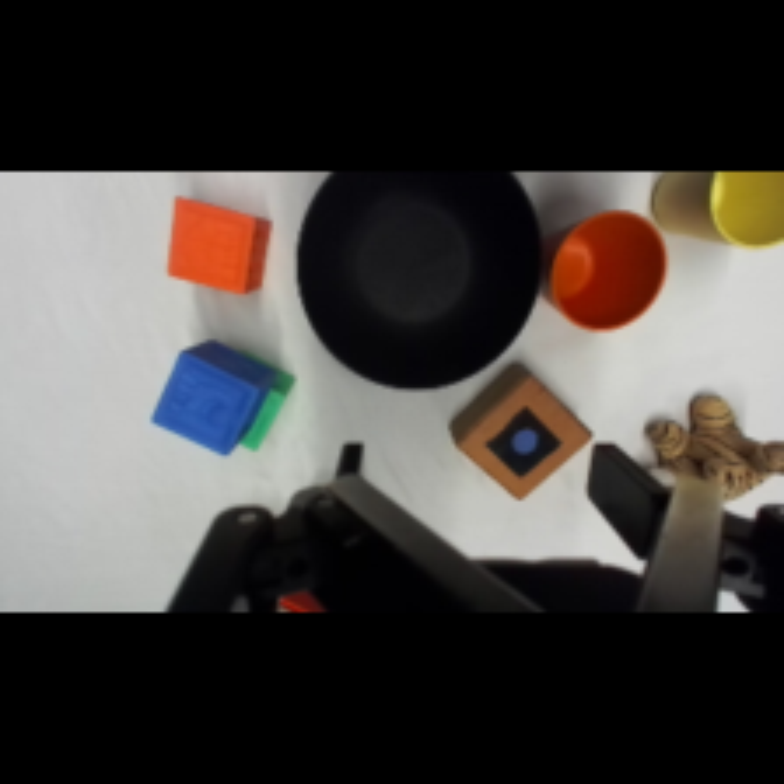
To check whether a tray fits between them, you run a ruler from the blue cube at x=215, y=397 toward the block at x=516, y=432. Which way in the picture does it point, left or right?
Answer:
right
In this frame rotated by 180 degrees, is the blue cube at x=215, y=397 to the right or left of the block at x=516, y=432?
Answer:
right
